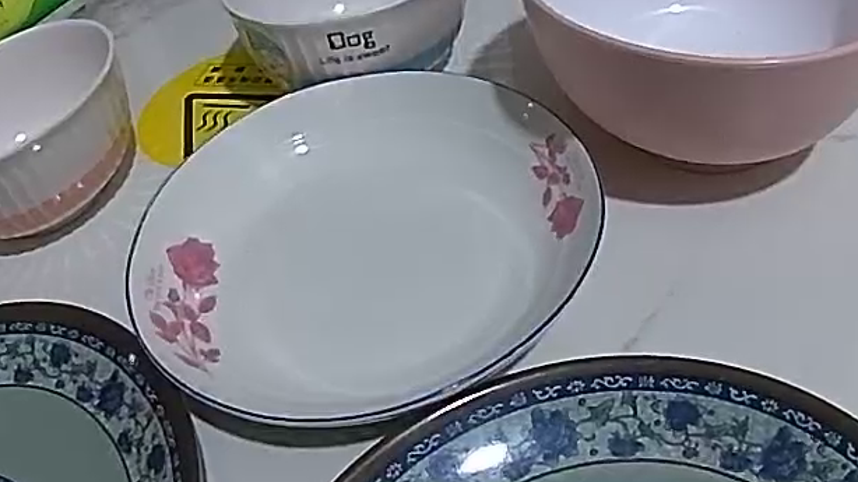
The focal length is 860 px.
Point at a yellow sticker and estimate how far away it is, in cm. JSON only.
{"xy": [203, 99], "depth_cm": 41.8}
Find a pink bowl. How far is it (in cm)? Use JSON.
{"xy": [707, 18], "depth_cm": 37.1}
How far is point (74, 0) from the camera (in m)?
0.532
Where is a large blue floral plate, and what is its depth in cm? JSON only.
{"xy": [0, 428], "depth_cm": 28.2}
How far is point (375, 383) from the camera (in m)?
0.278
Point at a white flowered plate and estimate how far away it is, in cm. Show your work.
Location: (358, 252)
Endpoints: (138, 337), (589, 157)
Size in pixels = √((589 - 138)² + (337 - 157)²) = 486 px
Real size ≈ 17.2 cm
Depth = focal length × real size / size in pixels = 860 × 17.2 / 486 = 30.4 cm
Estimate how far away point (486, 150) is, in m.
0.338
